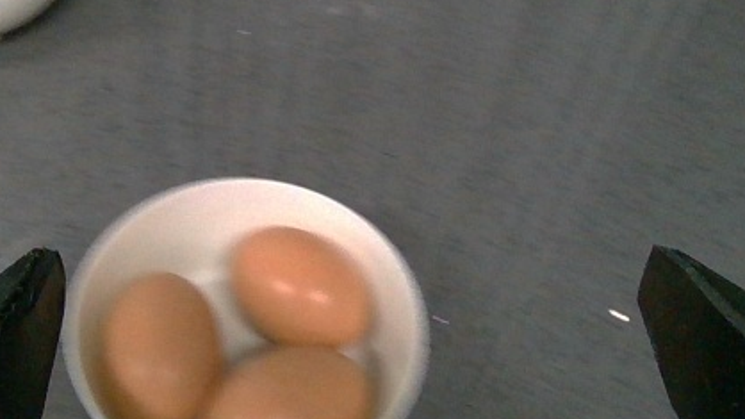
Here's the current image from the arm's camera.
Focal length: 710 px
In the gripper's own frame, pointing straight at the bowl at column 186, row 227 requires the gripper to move down.
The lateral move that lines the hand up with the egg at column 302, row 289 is 1 mm left.
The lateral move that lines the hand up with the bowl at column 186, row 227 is 45 mm left.
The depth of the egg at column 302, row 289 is 253 mm.
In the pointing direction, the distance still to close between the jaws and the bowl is 139 mm.
